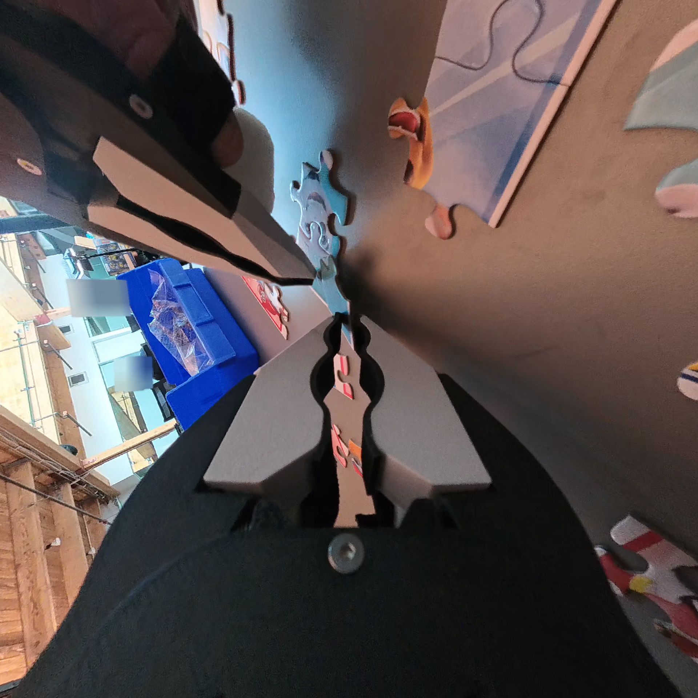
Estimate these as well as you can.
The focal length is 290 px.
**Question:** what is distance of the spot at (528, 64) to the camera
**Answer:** About 2.6 inches.

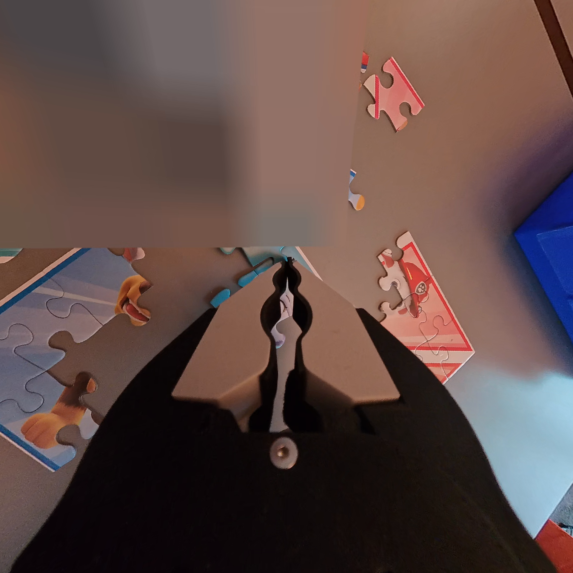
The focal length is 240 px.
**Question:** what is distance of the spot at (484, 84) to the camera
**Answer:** About 7.6 inches.

